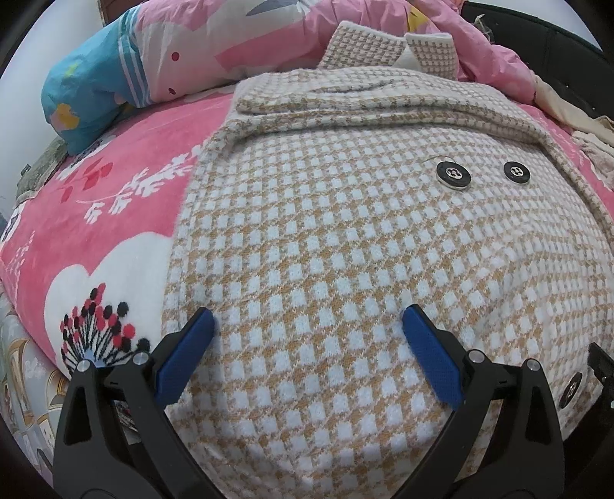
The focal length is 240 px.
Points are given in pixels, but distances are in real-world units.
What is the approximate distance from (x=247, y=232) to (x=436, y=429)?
0.140 meters

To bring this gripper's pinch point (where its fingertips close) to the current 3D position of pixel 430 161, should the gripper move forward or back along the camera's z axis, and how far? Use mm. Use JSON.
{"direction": "forward", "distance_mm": 22}

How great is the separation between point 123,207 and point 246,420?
0.695 ft

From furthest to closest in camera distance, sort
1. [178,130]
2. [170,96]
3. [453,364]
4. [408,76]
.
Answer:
[170,96]
[178,130]
[408,76]
[453,364]

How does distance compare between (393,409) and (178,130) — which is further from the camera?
(178,130)

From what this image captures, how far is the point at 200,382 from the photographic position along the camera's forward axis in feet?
0.294

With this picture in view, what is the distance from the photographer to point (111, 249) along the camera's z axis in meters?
0.143

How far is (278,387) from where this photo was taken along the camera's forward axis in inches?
3.45

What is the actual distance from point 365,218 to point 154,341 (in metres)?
0.142

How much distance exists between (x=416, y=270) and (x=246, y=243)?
9.2 cm

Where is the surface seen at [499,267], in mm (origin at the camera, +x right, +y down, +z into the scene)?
(95, 11, 89)

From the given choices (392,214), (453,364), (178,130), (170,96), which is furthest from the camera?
(170,96)

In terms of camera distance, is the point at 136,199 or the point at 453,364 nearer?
the point at 453,364

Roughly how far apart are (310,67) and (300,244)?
42.4 centimetres

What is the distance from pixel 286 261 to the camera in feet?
0.394

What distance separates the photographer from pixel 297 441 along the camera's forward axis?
0.251ft

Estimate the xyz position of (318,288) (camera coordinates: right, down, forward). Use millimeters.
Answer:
(5, 20, 111)

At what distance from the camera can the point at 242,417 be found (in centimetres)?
8.2

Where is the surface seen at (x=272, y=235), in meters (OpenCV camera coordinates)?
(-0.020, -0.005, 0.131)

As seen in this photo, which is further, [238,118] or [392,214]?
[238,118]

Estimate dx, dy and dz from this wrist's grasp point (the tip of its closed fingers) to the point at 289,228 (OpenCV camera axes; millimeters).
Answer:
(-11, -44, 2)

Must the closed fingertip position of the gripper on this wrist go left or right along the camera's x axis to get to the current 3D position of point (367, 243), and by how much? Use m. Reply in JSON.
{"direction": "right", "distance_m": 0.031}

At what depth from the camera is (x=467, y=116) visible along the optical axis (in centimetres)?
17.3

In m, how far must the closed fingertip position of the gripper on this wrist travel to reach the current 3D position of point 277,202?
0.066

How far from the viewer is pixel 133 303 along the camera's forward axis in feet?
0.383

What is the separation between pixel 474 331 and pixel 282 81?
0.292 metres

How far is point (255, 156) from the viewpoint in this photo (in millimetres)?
180
